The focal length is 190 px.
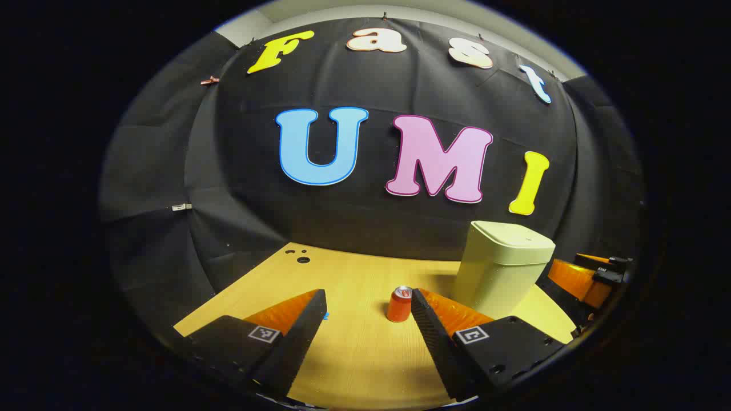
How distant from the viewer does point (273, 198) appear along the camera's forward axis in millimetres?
666

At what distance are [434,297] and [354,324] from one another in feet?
1.165

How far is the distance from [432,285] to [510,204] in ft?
1.462

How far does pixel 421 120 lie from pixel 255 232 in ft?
2.774

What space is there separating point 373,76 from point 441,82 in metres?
0.246

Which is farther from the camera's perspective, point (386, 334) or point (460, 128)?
point (460, 128)

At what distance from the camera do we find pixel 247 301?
1.241ft

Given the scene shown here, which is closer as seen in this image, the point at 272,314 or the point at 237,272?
the point at 272,314

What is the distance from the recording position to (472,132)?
506mm

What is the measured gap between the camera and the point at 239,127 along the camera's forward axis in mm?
560

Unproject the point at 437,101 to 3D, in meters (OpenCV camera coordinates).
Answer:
(0.243, -0.428, 0.490)

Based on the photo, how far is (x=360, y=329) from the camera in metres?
0.359

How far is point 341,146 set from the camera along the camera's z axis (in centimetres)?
57.4

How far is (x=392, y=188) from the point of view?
61.2cm

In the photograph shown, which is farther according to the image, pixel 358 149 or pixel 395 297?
pixel 358 149

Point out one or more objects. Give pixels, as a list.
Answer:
- desk [354, 354]

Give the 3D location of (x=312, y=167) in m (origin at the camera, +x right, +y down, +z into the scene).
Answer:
(-0.191, -0.174, 0.604)

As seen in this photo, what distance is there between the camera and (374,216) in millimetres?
659
